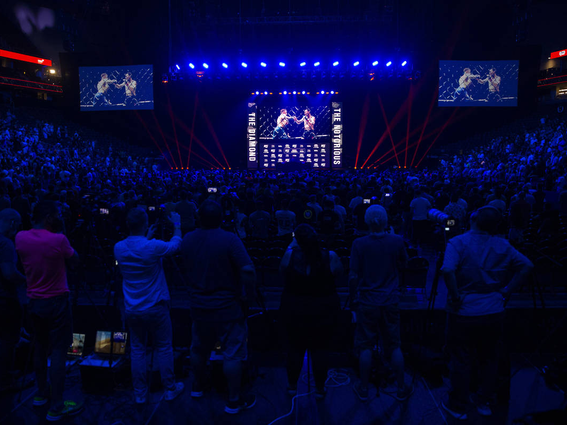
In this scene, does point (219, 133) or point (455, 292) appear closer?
point (455, 292)

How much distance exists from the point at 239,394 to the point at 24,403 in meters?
1.96

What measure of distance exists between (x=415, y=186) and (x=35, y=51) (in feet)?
105

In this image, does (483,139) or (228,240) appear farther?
(483,139)

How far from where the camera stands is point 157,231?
9347 mm

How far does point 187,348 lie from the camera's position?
16.2 feet

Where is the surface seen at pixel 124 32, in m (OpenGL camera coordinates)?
(-10.91, 12.39, -29.30)

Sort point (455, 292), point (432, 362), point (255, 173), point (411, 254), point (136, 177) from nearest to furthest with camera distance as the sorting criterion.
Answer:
point (455, 292)
point (432, 362)
point (411, 254)
point (136, 177)
point (255, 173)

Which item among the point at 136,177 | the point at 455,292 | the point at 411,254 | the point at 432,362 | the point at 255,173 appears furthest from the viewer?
the point at 255,173

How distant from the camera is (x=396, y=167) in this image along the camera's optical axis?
2661cm

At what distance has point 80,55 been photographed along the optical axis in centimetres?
2753

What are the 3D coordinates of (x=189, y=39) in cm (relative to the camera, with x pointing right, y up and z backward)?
(-561, 1033, -2545)

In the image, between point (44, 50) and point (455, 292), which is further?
point (44, 50)

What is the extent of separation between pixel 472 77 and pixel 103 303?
23146mm

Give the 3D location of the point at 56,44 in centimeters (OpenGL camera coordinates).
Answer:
(-1720, 1272, -3231)

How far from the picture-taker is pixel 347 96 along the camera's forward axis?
2672 centimetres

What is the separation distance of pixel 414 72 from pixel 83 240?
1802 cm

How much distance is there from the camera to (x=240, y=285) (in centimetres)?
354

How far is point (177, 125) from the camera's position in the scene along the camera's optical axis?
27736mm

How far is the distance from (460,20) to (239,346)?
2900 centimetres

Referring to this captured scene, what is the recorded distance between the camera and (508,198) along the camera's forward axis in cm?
1108

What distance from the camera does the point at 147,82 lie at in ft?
78.5

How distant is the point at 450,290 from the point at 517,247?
404 centimetres
